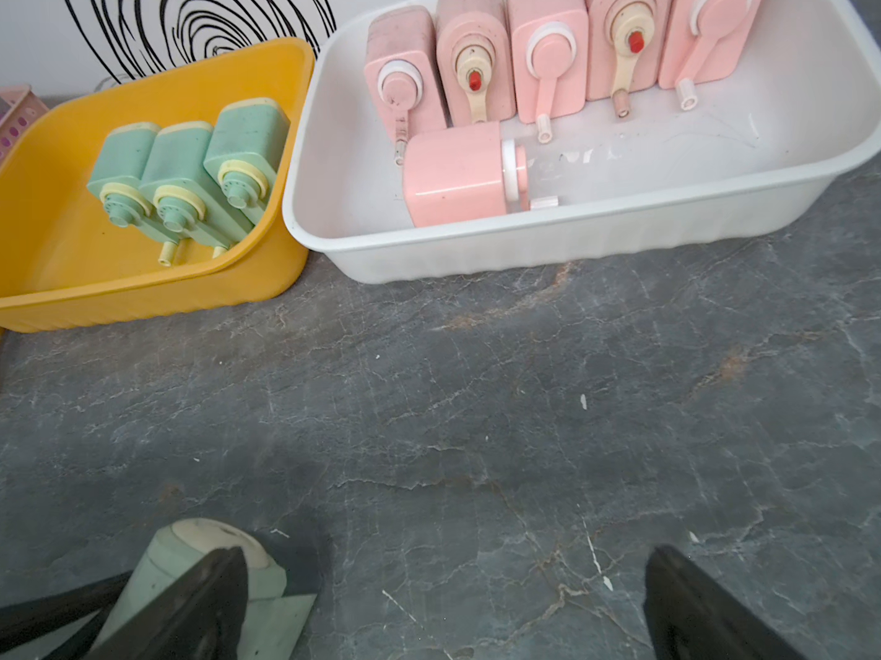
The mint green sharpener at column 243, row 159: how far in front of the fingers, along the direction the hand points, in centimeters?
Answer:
Estimated 27.6 centimeters.
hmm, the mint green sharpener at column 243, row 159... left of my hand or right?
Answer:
Pretty sure it's left.
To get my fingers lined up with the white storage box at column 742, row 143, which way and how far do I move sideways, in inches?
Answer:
Probably 8.3 inches to the right.
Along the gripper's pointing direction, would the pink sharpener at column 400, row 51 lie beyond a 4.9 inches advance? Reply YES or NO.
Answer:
YES.
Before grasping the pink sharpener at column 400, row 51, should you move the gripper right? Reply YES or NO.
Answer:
NO.
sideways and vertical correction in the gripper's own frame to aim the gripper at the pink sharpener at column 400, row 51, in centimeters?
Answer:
Go 3.6 centimeters to the left and 12.5 centimeters up.
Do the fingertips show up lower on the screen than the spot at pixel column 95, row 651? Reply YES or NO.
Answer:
NO.
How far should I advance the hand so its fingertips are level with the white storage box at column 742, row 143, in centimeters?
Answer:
Around 26.1 centimeters to go.
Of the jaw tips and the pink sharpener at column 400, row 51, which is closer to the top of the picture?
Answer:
The pink sharpener at column 400, row 51 is nearer the top of the picture than the jaw tips.
